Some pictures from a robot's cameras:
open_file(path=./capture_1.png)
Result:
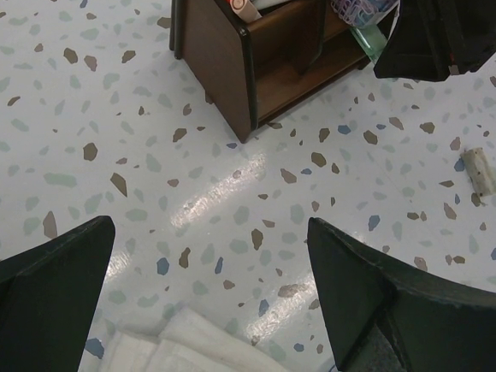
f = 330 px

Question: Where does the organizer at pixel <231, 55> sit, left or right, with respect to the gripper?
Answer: right

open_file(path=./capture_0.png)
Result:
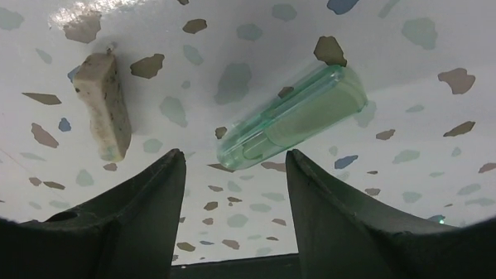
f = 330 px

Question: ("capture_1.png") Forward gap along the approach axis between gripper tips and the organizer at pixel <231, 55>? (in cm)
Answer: 16.4 centimetres

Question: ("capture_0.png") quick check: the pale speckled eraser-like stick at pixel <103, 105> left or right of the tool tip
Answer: left

